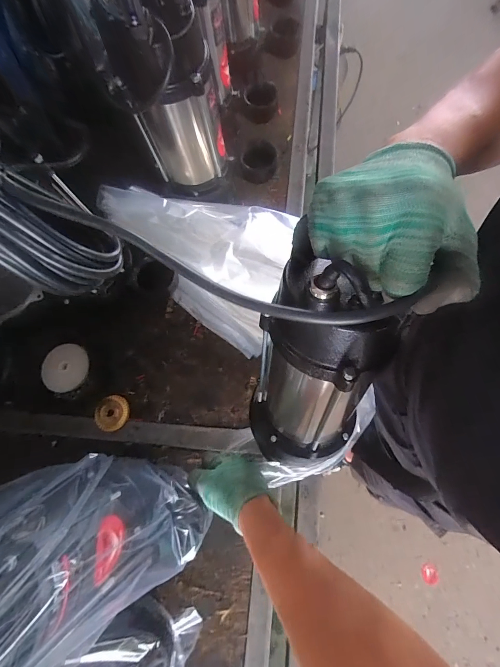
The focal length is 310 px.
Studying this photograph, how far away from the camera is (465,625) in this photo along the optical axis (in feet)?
3.851

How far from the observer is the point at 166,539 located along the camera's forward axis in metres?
0.431

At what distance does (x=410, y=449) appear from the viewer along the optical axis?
38.5 cm

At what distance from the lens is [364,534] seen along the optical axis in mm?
1270

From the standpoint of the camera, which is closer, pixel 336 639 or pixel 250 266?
pixel 336 639

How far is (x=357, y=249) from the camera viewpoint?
7.63 inches

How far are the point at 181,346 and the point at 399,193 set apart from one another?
19.58 inches

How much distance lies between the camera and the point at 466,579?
4.094ft

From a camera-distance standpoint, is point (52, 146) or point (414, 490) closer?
point (414, 490)

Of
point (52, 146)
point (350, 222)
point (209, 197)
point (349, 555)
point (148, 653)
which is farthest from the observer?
point (349, 555)

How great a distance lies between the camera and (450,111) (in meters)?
0.225

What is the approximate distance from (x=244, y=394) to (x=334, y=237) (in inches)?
16.28

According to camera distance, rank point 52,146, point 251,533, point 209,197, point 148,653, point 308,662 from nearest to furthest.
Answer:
point 308,662 → point 251,533 → point 148,653 → point 209,197 → point 52,146

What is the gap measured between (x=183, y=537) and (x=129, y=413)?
0.228 meters

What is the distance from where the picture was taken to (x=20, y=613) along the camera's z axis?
260 mm

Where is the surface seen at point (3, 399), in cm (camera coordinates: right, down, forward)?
(-42.8, 10.8, 60.2)

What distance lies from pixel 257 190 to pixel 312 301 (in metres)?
0.513

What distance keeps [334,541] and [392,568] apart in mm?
243

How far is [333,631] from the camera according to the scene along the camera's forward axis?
26.2 cm

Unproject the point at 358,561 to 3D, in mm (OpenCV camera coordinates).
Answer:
(412, 837, 1225)

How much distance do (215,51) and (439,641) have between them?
1.823m

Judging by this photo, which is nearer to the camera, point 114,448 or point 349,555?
point 114,448

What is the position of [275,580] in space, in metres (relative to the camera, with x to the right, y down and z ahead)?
(0.026, 0.226, 0.313)
